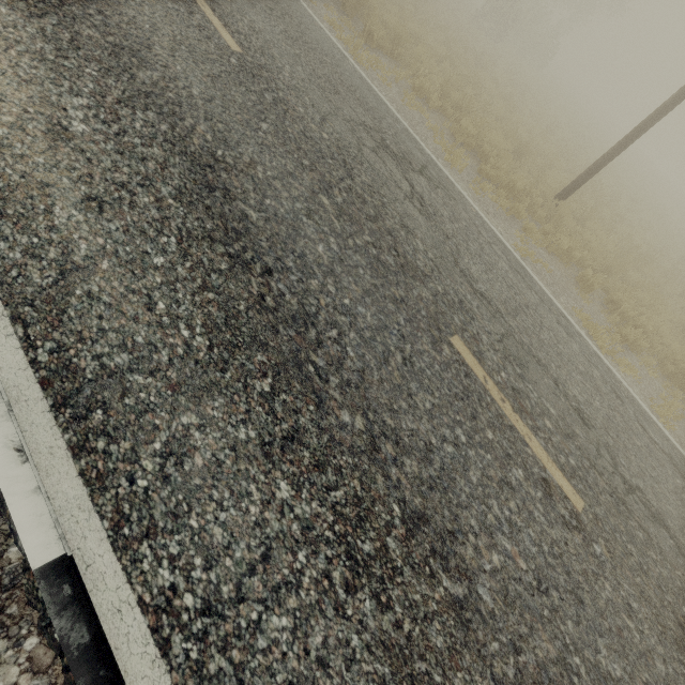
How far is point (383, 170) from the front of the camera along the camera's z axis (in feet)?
17.8

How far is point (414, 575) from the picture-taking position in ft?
7.99

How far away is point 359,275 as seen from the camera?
377 cm

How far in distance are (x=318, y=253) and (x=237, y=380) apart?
5.68 ft

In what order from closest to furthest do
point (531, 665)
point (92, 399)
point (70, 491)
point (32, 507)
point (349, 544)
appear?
1. point (32, 507)
2. point (70, 491)
3. point (92, 399)
4. point (349, 544)
5. point (531, 665)

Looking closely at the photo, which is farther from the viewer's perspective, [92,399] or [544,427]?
[544,427]

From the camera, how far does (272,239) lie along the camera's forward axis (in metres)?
3.42

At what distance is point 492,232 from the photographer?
6.59 metres

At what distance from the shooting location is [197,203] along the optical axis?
10.5 ft

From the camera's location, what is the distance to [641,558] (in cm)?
366

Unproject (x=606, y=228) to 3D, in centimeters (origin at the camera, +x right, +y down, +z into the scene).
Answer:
(839, -362, 1089)

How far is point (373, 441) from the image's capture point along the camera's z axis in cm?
281

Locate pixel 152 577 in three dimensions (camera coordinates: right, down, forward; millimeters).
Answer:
(-1012, 1252, 1825)

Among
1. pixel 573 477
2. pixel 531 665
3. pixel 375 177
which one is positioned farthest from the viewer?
pixel 375 177

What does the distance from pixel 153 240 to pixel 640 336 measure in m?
9.20

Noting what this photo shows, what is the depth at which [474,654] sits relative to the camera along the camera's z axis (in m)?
2.36

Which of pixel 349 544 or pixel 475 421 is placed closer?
pixel 349 544

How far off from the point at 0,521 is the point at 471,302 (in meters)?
4.78

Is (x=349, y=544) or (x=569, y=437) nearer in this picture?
(x=349, y=544)

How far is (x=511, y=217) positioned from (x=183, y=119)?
7210mm

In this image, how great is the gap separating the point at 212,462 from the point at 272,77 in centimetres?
560

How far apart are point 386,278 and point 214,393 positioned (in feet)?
7.81

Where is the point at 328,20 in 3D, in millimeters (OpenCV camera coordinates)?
(-368, -8195, 8727)
